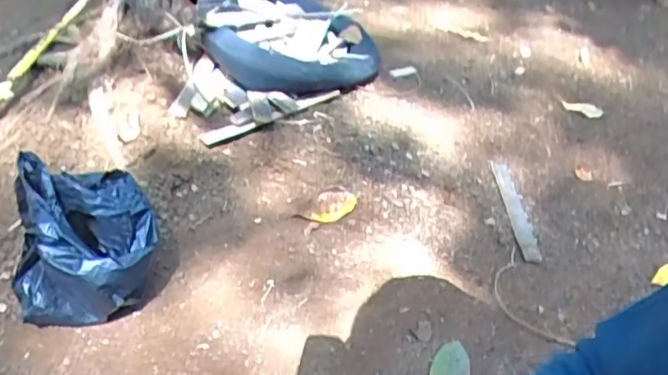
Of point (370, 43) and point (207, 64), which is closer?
point (207, 64)

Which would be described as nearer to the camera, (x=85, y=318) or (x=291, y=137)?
(x=85, y=318)

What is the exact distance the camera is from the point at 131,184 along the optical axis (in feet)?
2.295

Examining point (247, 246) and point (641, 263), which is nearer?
point (247, 246)

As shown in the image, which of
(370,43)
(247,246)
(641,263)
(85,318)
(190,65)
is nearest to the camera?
(85,318)

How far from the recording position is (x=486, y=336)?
29.51 inches

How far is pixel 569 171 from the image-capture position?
1.084 metres

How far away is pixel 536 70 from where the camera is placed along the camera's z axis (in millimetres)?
1480

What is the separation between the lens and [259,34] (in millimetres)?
1166

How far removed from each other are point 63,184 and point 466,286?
52.0 cm

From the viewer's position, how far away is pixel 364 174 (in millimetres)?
924

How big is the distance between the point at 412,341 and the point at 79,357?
1.262 ft

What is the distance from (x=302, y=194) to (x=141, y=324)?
0.297 m

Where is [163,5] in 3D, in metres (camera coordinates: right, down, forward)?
(-0.298, -0.317, 1.040)

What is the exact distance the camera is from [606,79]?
57.19 inches

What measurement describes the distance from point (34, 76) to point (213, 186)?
1.457 feet

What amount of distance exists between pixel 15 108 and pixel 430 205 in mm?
732

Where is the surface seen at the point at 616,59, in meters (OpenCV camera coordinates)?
(0.738, -0.334, 1.550)

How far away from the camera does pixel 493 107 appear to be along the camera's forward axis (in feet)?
4.206

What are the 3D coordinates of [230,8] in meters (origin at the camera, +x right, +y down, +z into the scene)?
(-0.189, -0.327, 1.089)

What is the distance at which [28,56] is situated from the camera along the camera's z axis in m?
1.064

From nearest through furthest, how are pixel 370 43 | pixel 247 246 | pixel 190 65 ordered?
pixel 247 246 < pixel 190 65 < pixel 370 43

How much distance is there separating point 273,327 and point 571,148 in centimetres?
71.7
